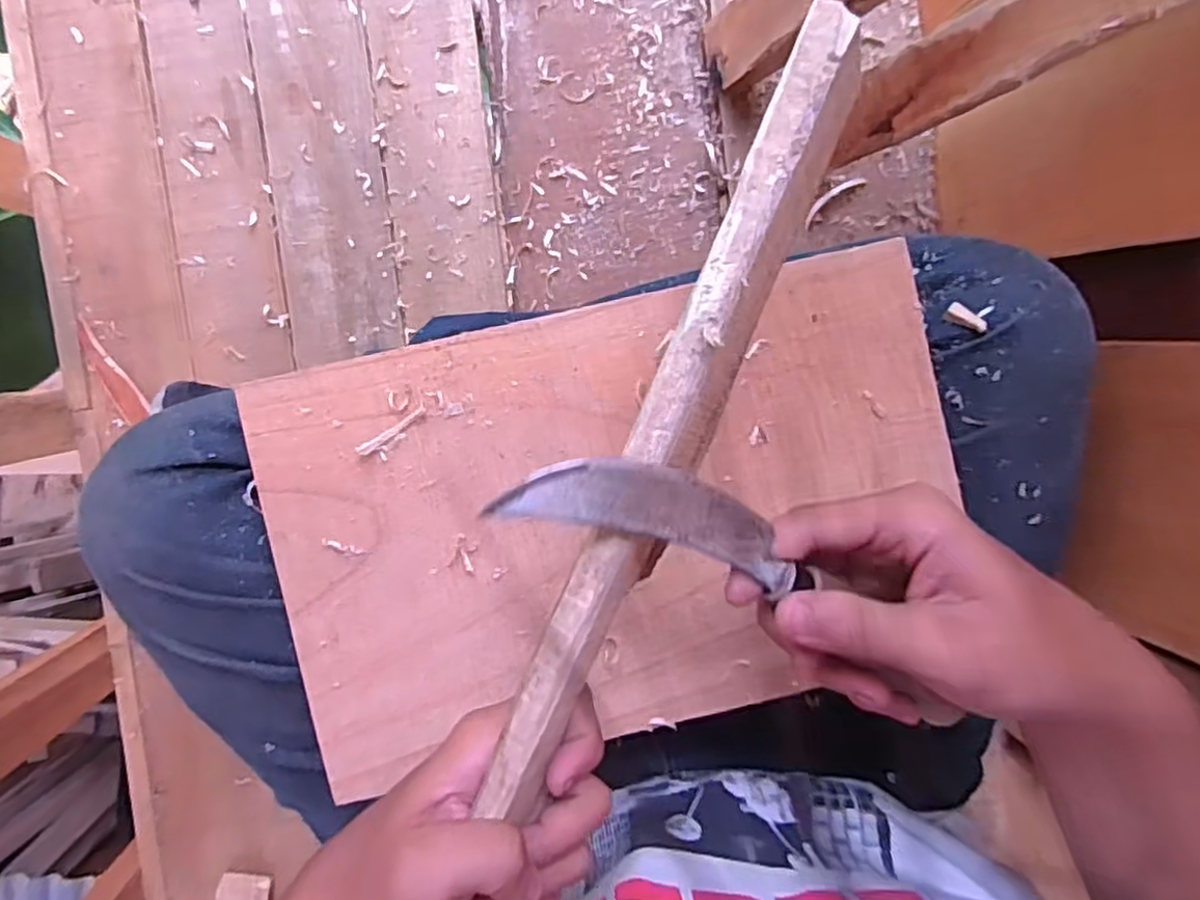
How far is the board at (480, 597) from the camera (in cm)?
34.0
